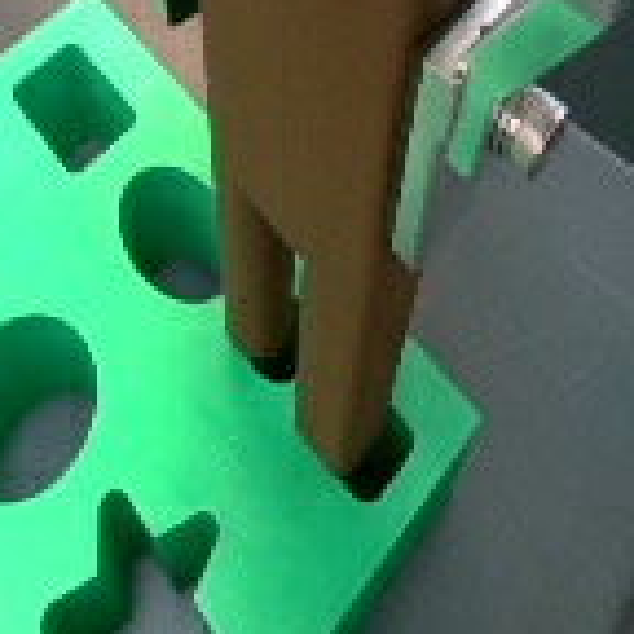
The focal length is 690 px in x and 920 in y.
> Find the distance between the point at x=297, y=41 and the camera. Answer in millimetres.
124 mm
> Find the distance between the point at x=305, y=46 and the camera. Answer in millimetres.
123 mm
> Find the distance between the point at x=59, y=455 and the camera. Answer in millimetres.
274 mm
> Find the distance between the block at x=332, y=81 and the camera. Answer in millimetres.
123 mm
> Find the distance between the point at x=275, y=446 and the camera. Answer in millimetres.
231 mm
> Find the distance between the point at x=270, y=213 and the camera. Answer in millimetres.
164 mm
